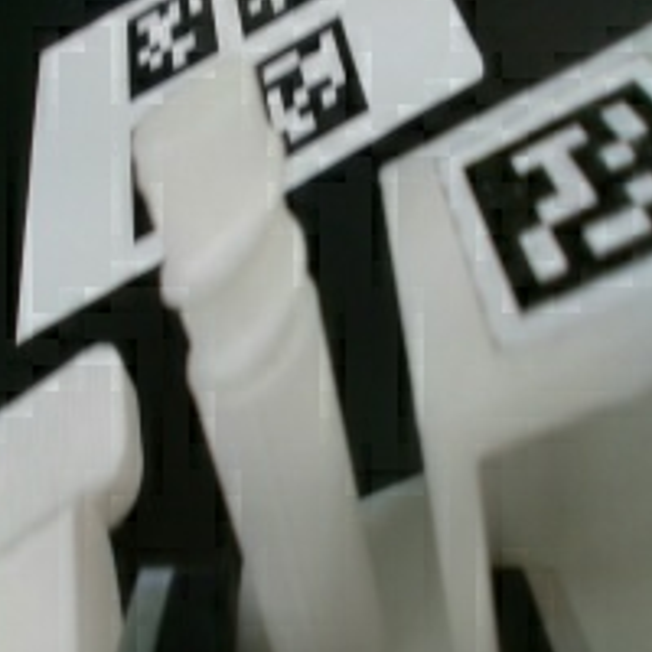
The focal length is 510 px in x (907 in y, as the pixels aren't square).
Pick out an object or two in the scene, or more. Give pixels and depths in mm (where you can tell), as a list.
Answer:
- large tag (575, 197)
- marker board (76, 167): 252 mm
- white square chair leg (242, 334)

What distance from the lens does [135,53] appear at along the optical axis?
280mm

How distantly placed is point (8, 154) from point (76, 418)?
149 mm

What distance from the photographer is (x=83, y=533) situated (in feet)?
0.477

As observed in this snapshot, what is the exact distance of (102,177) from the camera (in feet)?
0.804

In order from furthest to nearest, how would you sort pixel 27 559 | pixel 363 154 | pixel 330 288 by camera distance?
pixel 363 154 > pixel 330 288 > pixel 27 559

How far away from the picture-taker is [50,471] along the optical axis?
0.522 ft

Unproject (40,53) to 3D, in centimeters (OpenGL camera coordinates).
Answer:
(-16.6, 8.9, -30.1)

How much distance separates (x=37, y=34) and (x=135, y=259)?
15.3 cm

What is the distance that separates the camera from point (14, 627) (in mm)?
132

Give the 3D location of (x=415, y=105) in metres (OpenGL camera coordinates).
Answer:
(0.038, 0.053, -0.222)

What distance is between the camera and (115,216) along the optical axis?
0.762 ft

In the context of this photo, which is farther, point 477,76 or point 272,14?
point 272,14

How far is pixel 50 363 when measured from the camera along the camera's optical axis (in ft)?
0.677

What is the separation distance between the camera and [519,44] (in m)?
0.221

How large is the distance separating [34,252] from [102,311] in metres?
0.049

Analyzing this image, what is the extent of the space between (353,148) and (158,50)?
0.406ft
